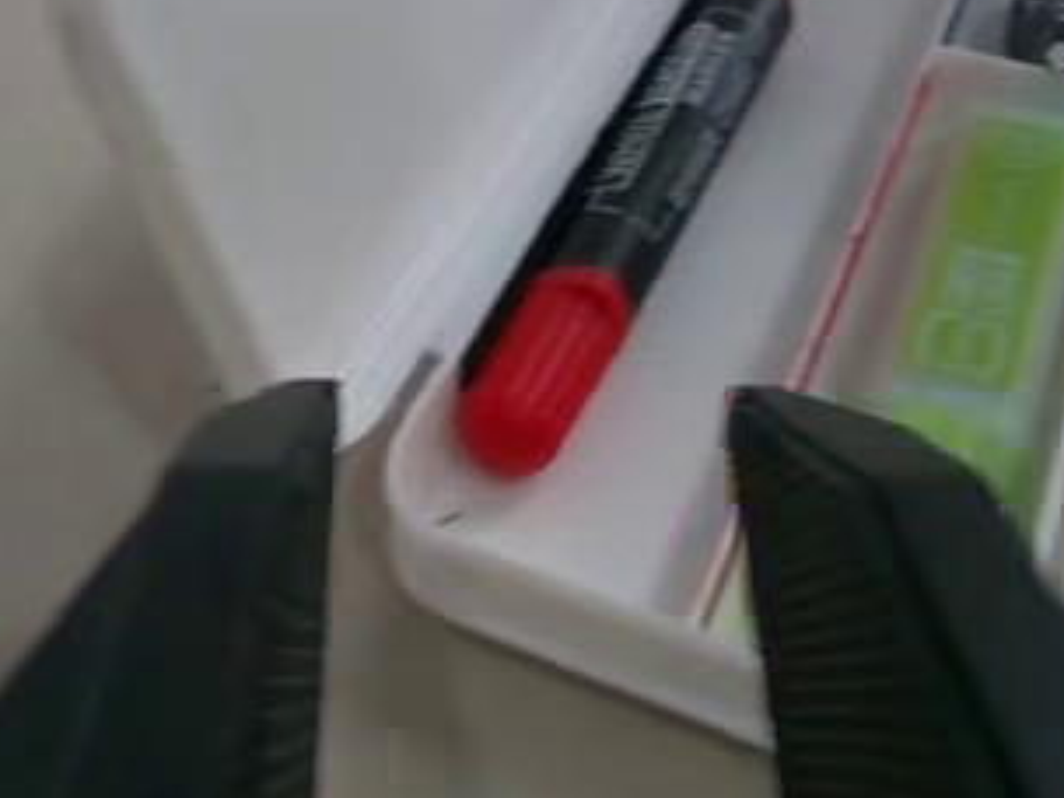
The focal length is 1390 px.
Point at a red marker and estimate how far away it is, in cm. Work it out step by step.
Location: (565, 334)
Opposite edges: (579, 194), (674, 247)
Span in pixels = sqrt((674 - 579)**2 + (247 - 194)**2) = 109 px
Actual span ~ 1.7 cm
Depth = focal length * actual span / span in pixels = 1390 * 1.7 / 109 = 21.7 cm
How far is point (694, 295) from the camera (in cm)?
22.2
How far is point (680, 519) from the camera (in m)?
0.191
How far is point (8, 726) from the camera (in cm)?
7.2
